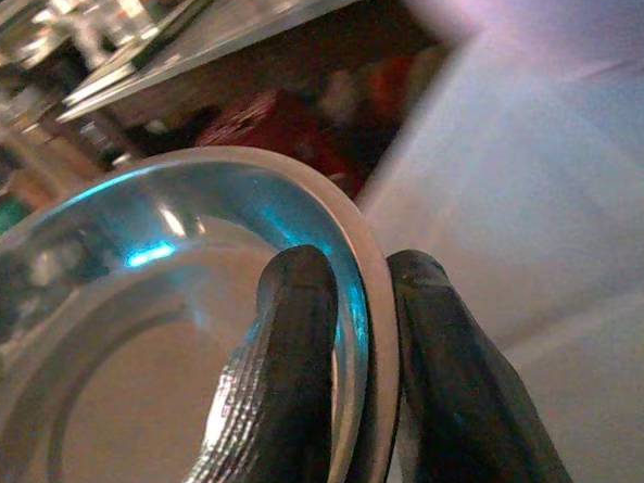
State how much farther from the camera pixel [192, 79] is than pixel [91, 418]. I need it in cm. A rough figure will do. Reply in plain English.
My estimate is 50 cm.
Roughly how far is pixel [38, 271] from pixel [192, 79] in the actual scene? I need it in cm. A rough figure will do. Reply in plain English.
Just about 54 cm.
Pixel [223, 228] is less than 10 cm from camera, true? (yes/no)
no
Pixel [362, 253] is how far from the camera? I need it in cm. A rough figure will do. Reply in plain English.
About 9 cm.
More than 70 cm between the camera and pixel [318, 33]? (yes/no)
no
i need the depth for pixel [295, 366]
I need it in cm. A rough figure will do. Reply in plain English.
Roughly 6 cm.
